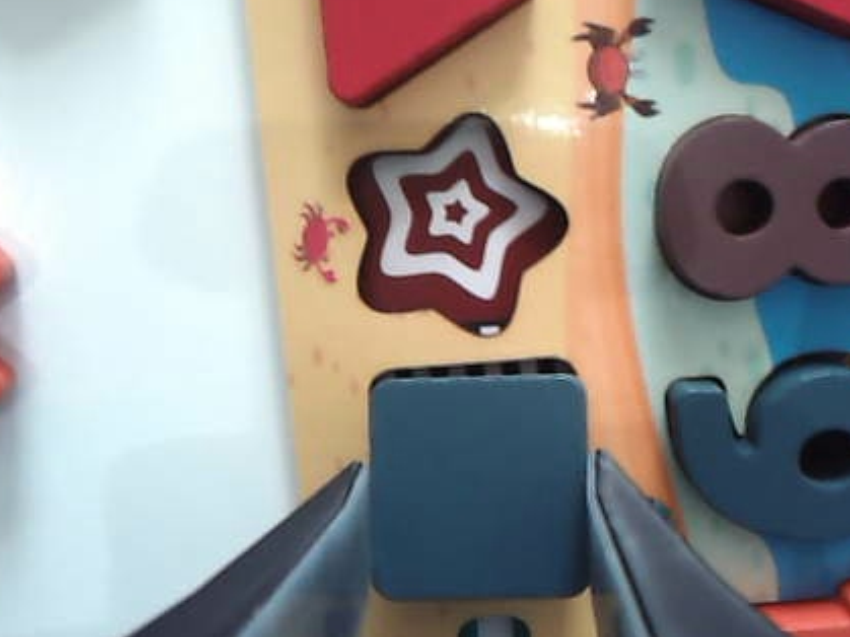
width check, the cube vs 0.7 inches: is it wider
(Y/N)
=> Y
